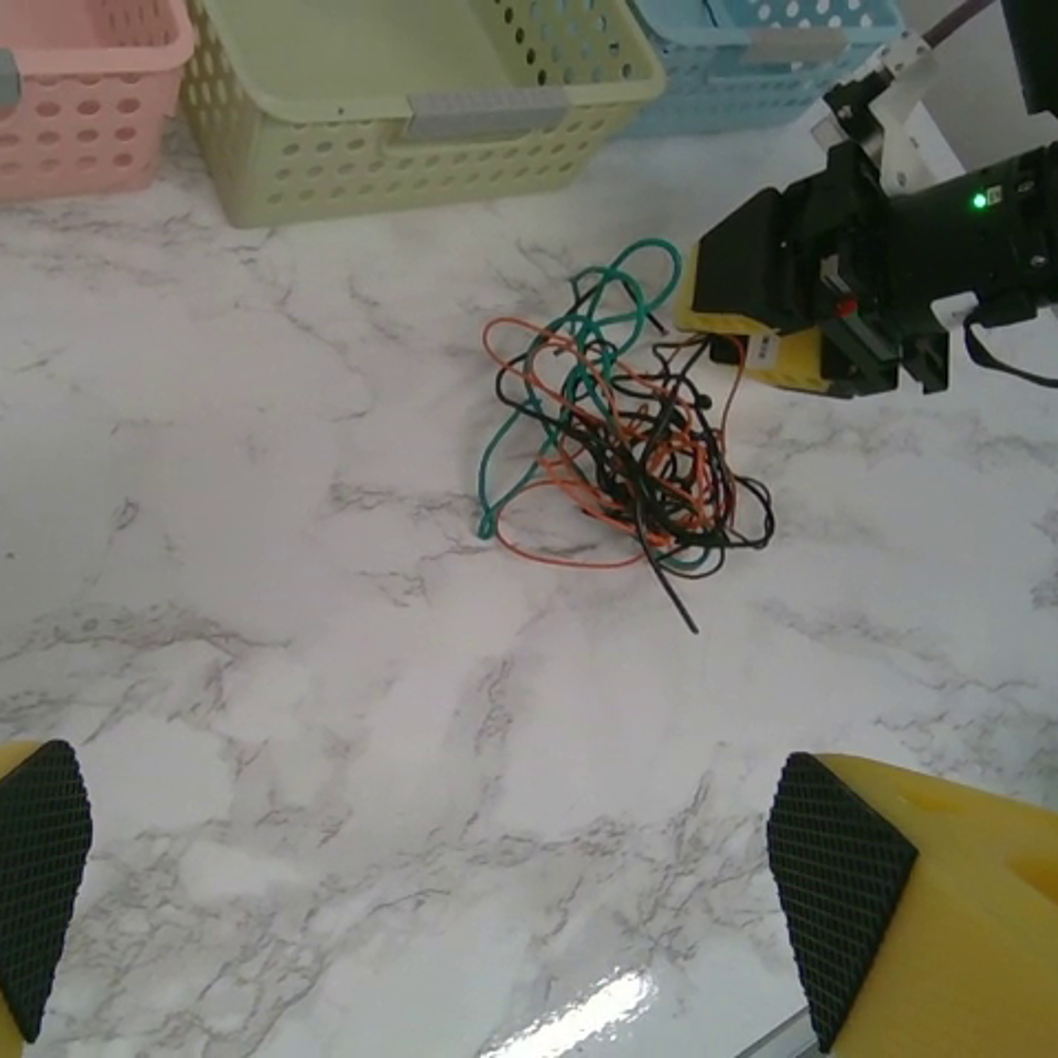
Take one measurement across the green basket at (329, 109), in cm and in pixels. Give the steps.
Physical span ≈ 20.9 cm
Edge pixels: (188, 113), (633, 113)
Span in pixels = 633 - 188 = 445 px
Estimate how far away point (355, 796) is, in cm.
31.8
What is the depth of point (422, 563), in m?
0.36
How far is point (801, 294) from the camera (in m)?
0.34
